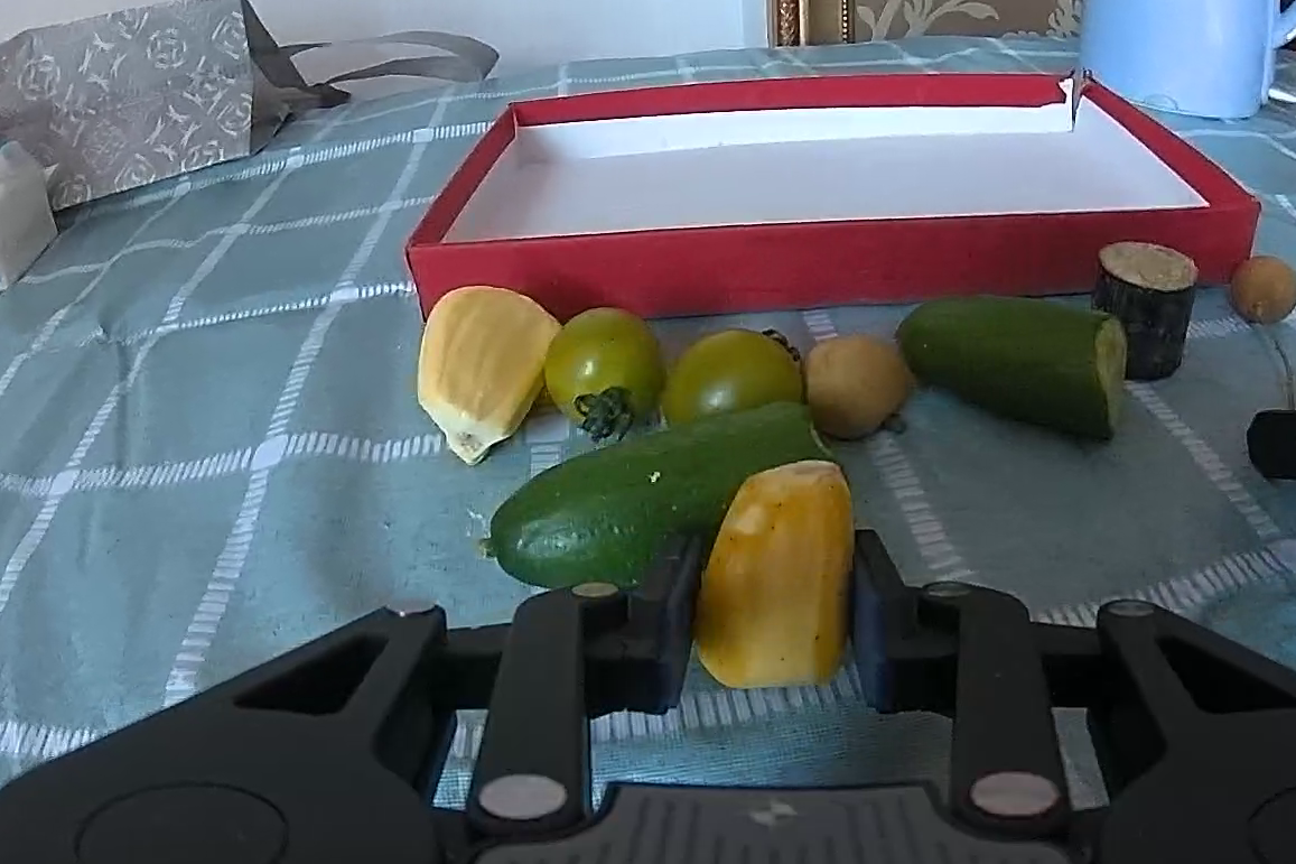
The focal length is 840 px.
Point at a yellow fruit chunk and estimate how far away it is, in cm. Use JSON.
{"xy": [770, 622], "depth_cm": 12.6}
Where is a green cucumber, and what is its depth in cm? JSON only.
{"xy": [596, 516], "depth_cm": 16.7}
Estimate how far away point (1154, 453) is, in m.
0.220
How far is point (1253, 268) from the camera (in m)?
0.275
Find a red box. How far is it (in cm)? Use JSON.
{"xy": [838, 187], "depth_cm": 38.2}
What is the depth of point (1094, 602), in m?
0.176
